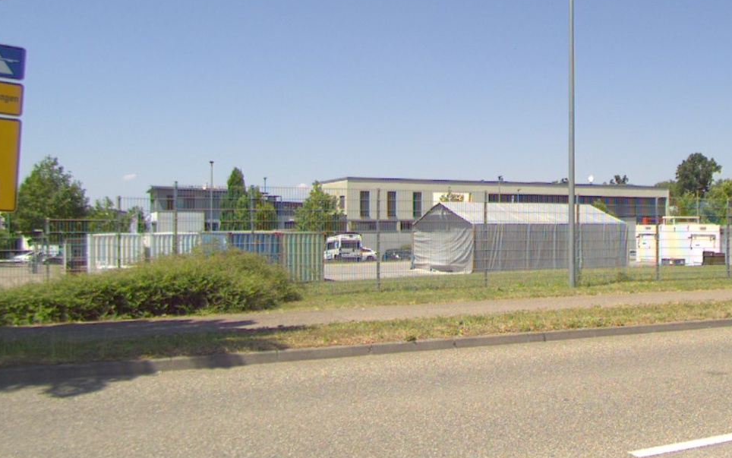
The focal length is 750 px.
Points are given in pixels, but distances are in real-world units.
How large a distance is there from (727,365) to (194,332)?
217 inches

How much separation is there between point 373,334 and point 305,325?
102cm

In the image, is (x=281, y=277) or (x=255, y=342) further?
(x=281, y=277)

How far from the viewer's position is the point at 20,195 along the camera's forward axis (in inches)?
310

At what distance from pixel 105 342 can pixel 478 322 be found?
397 cm

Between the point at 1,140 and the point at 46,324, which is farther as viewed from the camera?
the point at 46,324

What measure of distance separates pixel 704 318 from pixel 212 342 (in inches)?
259

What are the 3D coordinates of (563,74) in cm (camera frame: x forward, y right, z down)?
(1577, 429, -323)

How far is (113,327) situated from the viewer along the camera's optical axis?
901cm

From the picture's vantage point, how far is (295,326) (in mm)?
8597

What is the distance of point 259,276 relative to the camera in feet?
41.9

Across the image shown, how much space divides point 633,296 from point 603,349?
14.7 ft

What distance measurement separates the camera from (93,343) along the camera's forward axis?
7.60m

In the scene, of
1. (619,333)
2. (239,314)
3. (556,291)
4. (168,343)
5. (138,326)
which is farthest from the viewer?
(556,291)

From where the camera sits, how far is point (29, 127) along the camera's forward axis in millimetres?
7890

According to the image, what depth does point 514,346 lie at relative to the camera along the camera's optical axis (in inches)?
321

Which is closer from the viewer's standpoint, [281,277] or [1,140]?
[1,140]

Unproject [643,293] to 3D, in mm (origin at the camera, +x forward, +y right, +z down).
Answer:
(13183, 5098, 1147)

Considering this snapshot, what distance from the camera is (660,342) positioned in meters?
8.33

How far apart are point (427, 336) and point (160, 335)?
2.80m

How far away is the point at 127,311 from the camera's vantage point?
11.7m

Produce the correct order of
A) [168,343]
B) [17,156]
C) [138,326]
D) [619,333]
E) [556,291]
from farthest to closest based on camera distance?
[556,291] → [138,326] → [619,333] → [17,156] → [168,343]

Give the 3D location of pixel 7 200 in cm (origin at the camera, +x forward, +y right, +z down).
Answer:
(793, -347, -27)
